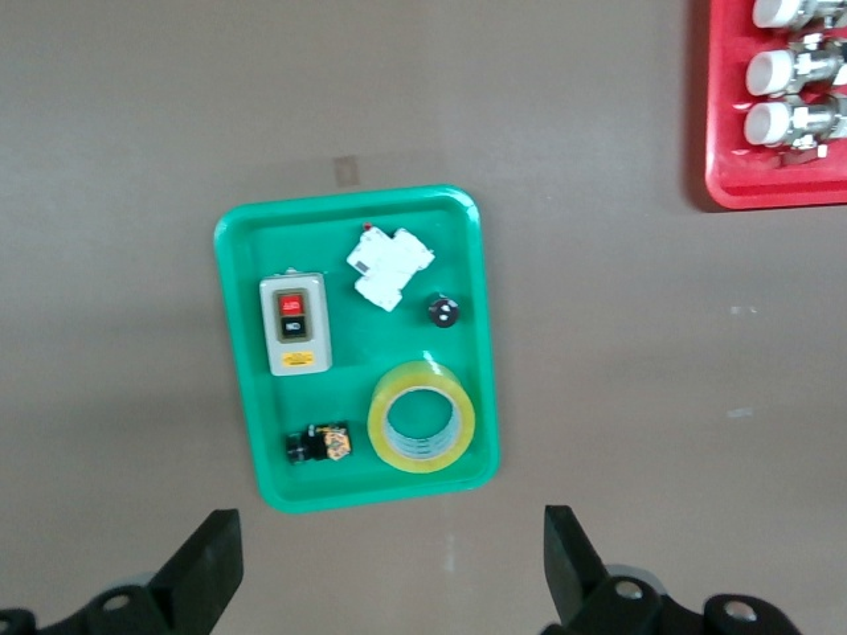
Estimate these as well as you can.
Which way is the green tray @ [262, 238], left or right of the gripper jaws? left
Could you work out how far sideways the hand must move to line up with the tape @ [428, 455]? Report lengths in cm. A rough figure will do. right by 1
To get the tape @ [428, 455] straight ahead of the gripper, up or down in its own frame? down
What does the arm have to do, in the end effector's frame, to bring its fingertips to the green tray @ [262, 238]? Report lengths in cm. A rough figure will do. left by 16, up by 12, forward by 38
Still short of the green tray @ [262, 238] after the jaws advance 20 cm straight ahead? yes
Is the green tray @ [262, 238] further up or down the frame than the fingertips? up
